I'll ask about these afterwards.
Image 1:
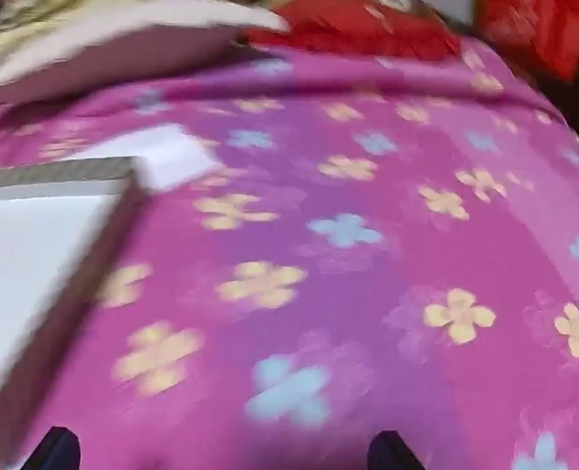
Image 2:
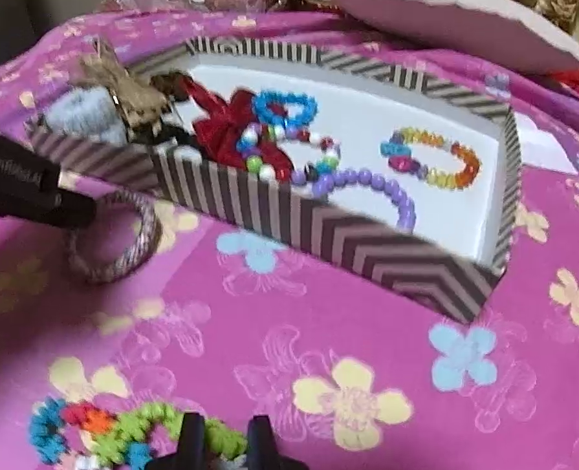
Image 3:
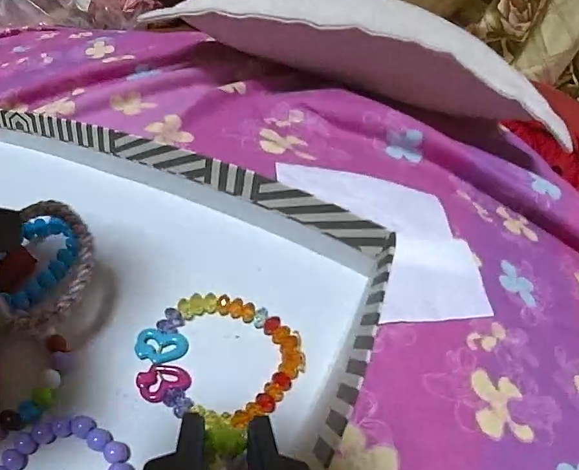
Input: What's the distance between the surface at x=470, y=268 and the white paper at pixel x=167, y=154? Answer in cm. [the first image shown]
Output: 26.2 cm
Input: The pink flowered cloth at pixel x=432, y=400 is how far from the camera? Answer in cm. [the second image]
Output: 14.4 cm
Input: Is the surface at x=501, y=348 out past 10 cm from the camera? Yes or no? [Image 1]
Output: yes
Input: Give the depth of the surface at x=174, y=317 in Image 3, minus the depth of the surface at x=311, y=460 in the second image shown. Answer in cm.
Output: 5.3 cm
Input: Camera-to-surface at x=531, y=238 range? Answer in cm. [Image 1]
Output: 27.5 cm
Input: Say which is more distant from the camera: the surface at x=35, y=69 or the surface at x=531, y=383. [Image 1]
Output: the surface at x=35, y=69
